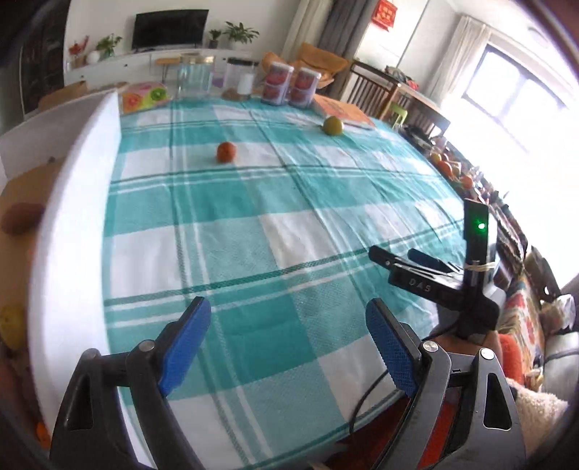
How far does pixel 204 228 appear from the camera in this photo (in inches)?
9.31

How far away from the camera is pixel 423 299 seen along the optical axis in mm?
264

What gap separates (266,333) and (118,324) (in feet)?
0.45

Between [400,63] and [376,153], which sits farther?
[400,63]

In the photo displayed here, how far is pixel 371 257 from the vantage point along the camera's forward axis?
0.25 meters

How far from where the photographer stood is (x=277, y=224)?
27.0 cm

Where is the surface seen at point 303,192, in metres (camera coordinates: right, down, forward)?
(0.025, -0.069, 0.322)

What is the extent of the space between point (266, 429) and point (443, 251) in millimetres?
406

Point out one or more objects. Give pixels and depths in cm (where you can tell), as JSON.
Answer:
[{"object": "white box", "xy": [69, 235]}, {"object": "yellow fruit", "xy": [13, 325]}, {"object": "yellow-green fruit", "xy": [333, 125], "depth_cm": 47.2}, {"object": "brown fruit", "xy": [22, 218]}, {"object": "teal checked tablecloth", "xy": [253, 235], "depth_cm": 25.1}, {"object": "small orange fruit", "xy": [226, 152], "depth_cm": 29.8}]

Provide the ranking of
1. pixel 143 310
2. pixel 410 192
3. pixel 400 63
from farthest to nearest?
pixel 400 63 → pixel 410 192 → pixel 143 310

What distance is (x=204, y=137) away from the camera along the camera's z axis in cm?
34.7

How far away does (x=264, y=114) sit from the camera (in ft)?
1.54

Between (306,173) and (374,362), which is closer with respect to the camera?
(374,362)

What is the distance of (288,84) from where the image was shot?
0.49 m

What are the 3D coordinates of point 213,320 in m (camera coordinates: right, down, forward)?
(-0.065, 0.072, 0.182)

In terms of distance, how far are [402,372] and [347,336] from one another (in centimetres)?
14.6

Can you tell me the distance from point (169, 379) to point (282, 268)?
7.06 inches

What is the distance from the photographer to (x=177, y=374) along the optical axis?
0.07 metres
